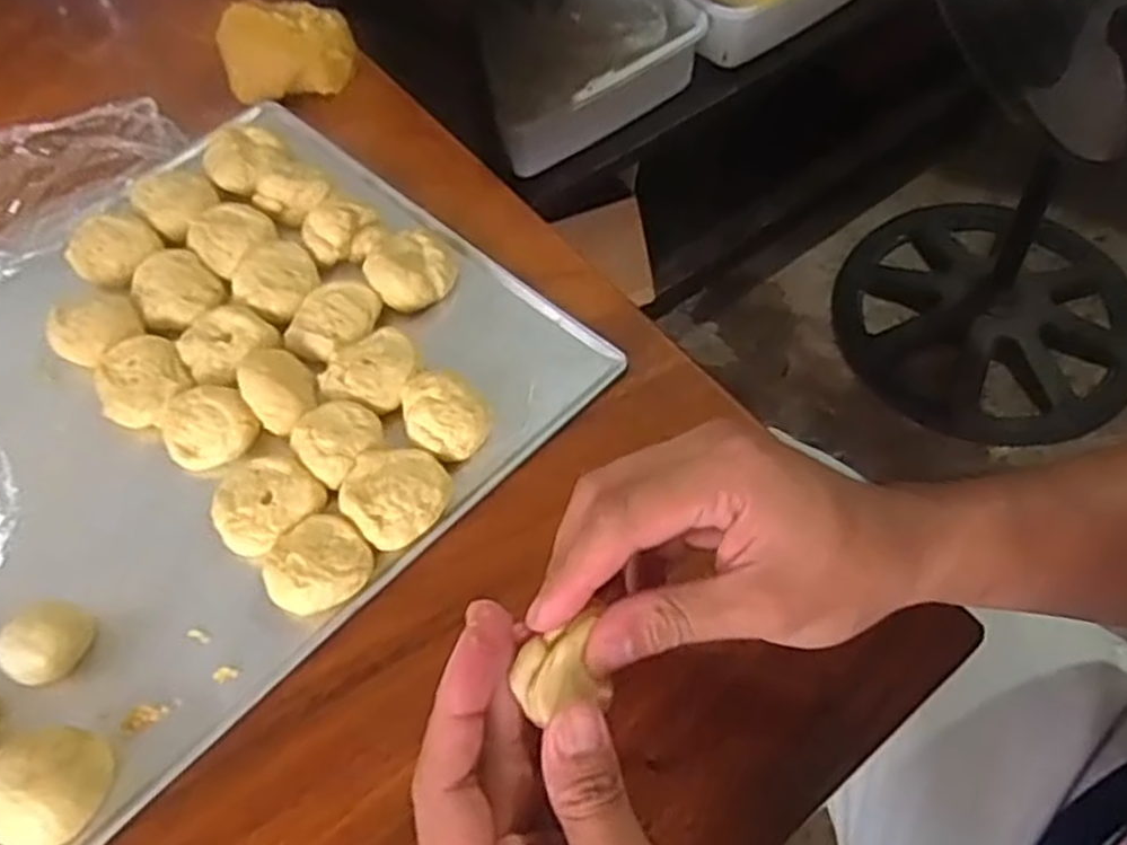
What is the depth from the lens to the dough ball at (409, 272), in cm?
50.4
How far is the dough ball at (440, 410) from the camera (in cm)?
45.2
